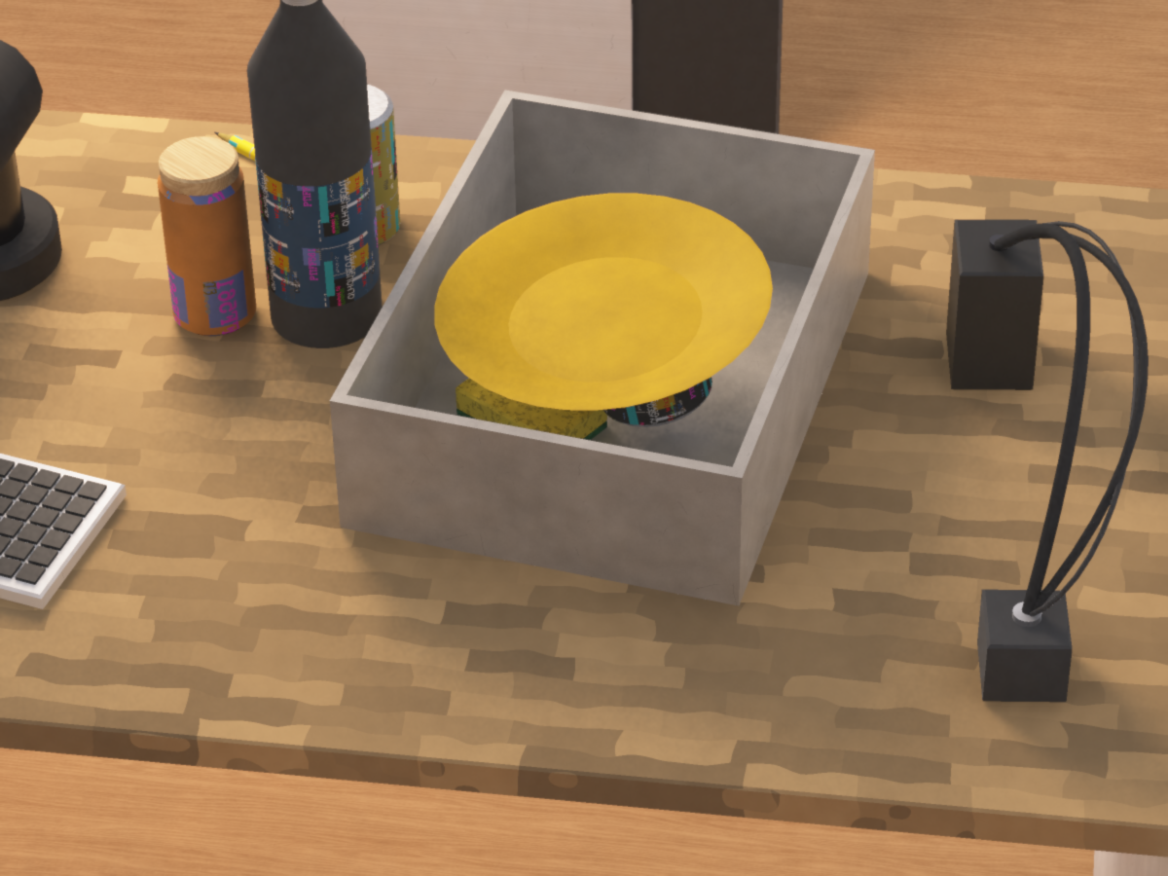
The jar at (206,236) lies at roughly 251 centimeters from the camera.
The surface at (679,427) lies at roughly 248 centimeters from the camera.
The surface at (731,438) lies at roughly 247 centimeters from the camera.
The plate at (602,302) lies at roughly 245 centimeters from the camera.
